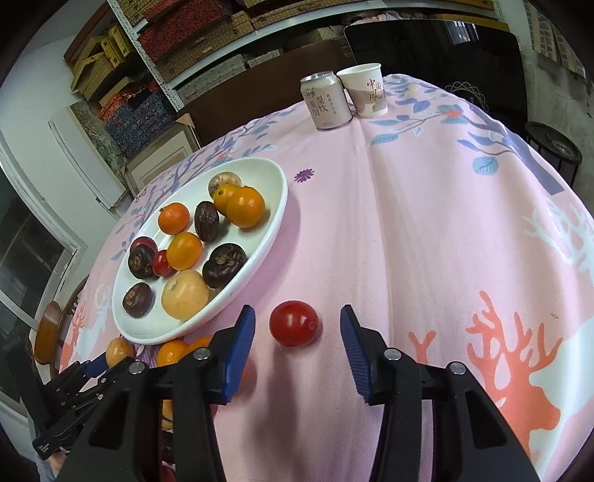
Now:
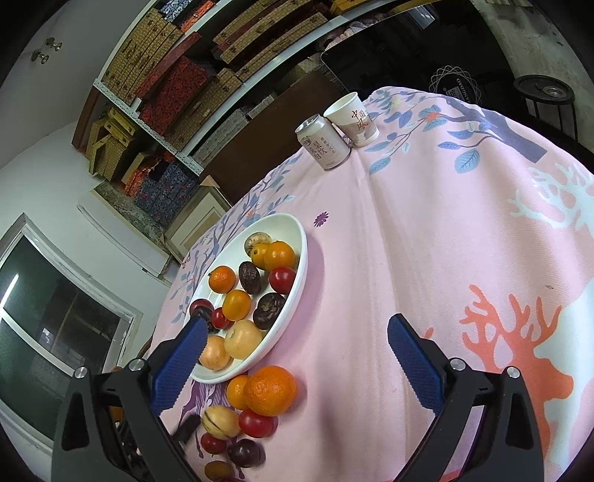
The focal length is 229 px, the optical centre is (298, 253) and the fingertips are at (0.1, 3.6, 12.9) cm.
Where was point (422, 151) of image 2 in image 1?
[437, 140]
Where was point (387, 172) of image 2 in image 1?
[393, 147]
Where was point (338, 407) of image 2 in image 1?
[301, 403]
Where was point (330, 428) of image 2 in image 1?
[288, 427]
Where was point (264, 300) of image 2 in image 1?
[220, 251]
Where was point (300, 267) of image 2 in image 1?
[274, 223]
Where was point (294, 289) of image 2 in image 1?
[262, 246]
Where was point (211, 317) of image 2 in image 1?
[153, 260]
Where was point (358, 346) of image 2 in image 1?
[335, 332]
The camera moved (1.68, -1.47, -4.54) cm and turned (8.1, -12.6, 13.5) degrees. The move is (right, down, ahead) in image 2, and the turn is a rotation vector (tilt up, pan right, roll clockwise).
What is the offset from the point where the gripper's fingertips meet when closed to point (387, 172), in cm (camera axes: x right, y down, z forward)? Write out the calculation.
Match in image 1: (393, 147)
Lens distortion: large, but it has little effect on this depth
Without the rotation = (393, 147) rotated by (-8.1, 12.6, -13.5) degrees = (423, 149)
Shift in x = 423 − 387 = 36 px
Pixels from centre = 423 − 298 = 125 px
Depth = (focal length × move right − pixels from centre × move ahead) ÷ shift = (229 × 1.68 − 125 × (-4.54)) ÷ 36 = (384.72 − (-567.5)) ÷ 36 = 952.22 ÷ 36 = 26.5 cm
Right of the camera ≈ 11.4 cm
Down from the camera ≈ -10.4 cm
From the fingertips = (right, down, depth) − fingertips = (11.4, -10.4, 26.5) − (0.1, 3.6, 12.9) = (11.3, -14.0, 13.6) cm
If I closed now, would that point be between the fingertips? no
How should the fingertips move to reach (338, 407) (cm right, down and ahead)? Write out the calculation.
Match in image 1: (301, 403)
Lens distortion: large, but it has little effect on this depth
Without the rotation = (301, 403) rotated by (-8.1, 12.6, -13.5) degrees = (401, 451)
Shift in x = 401 − 338 = 63 px
Pixels from centre = 401 − 298 = 103 px
Depth = (focal length × move right − pixels from centre × move ahead) ÷ shift = (229 × 1.68 − 103 × (-4.54)) ÷ 63 = (384.72 − (-467.62)) ÷ 63 = 852.34 ÷ 63 = 13.5 cm
Right of the camera ≈ 2.8 cm
Down from the camera ≈ 11.1 cm
From the fingertips = (right, down, depth) − fingertips = (2.8, 11.1, 13.5) − (0.1, 3.6, 12.9) = (2.7, 7.5, 0.6) cm
If I closed now, would that point be between the fingertips? no
